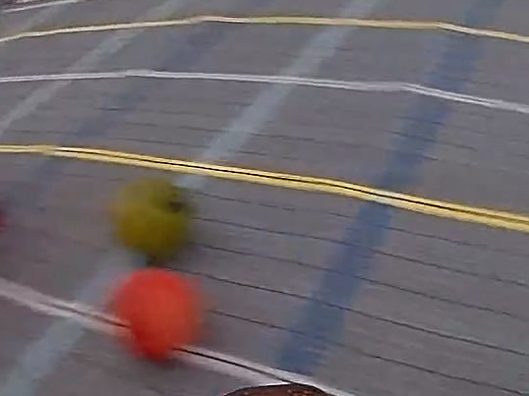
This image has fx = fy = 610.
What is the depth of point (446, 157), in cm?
29.1
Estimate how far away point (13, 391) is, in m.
0.231
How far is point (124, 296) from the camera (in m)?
0.223
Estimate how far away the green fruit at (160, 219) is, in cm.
27.0
